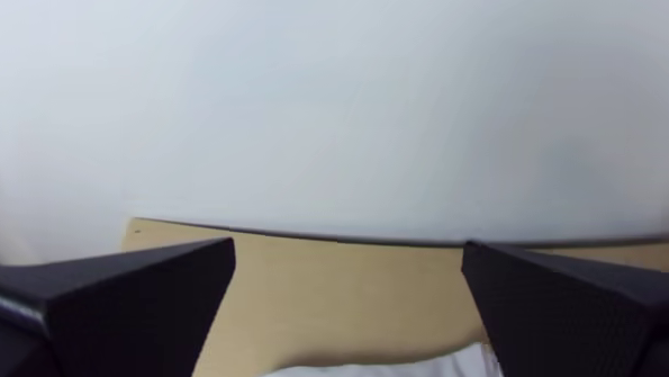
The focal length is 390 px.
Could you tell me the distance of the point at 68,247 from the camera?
73.2cm

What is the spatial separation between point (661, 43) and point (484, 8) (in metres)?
0.256

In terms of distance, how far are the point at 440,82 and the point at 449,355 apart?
1.156 feet

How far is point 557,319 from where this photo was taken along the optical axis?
62 mm

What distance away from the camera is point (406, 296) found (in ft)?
1.772

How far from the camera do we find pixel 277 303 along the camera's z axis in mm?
523

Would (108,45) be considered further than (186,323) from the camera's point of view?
Yes

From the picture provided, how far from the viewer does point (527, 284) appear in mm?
73

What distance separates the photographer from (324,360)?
473 mm

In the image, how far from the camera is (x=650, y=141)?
0.443 m

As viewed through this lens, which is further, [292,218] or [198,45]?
[292,218]

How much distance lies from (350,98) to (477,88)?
5.59 inches

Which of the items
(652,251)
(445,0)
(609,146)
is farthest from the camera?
(652,251)

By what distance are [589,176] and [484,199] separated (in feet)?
0.577

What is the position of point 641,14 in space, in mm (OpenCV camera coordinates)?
(345, -186, 301)

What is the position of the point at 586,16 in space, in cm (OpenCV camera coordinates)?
(26.6, -17.5, 31.6)

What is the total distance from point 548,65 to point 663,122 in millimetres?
257

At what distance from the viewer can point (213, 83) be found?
407 millimetres

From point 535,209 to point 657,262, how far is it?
1.111ft

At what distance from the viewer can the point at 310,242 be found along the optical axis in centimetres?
59.5

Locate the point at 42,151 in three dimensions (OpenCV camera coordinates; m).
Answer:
(-0.482, -0.046, 0.506)

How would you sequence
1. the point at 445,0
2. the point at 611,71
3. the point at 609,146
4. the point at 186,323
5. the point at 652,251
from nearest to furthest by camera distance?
the point at 186,323, the point at 445,0, the point at 611,71, the point at 609,146, the point at 652,251
